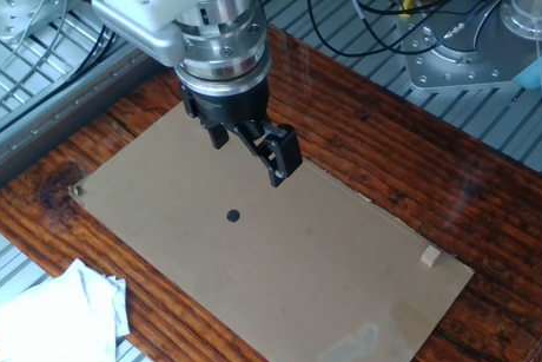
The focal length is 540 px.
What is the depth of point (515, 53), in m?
0.868
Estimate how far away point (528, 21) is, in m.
0.813
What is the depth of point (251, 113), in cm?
53.2
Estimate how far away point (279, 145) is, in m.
0.544
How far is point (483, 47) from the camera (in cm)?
92.0
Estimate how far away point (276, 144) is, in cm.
54.1
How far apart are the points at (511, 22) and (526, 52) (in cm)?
5.2
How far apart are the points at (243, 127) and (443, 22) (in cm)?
54.4
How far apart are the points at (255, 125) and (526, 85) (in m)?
0.532
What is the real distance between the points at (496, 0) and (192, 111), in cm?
55.2
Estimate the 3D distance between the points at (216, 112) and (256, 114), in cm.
3.9
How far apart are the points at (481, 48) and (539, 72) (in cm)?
11.5
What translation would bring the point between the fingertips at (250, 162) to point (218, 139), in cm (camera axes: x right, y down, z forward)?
-3.8, -2.7, 0.0
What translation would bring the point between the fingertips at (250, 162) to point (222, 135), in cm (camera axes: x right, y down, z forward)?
-3.4, -3.2, 0.1
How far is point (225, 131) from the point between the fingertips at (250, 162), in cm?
4.8
